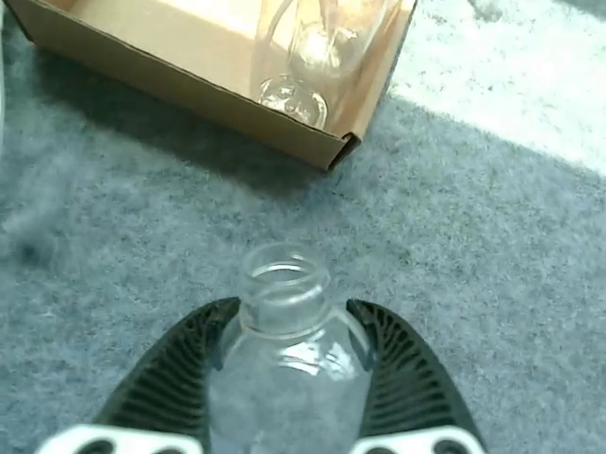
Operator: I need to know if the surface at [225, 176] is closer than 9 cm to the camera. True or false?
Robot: False.
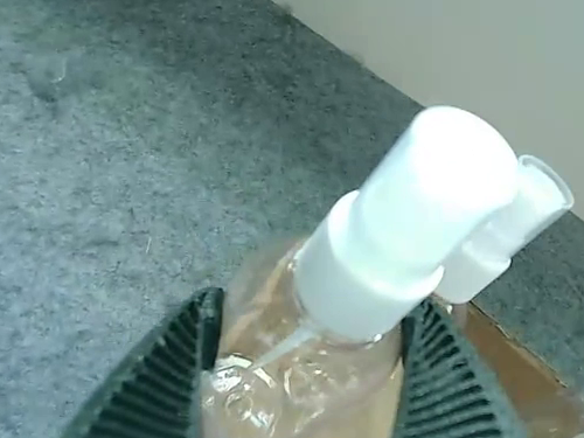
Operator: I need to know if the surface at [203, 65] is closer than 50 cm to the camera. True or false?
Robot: True.
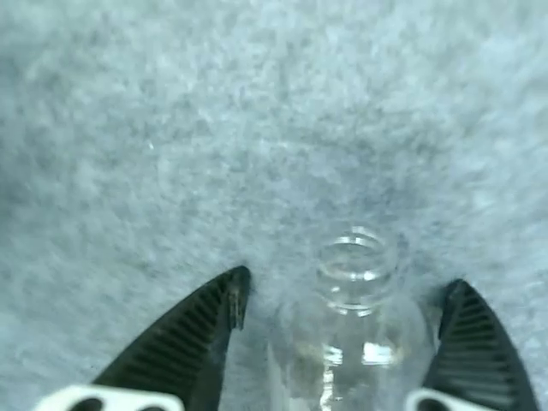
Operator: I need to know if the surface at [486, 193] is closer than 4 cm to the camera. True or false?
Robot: False.
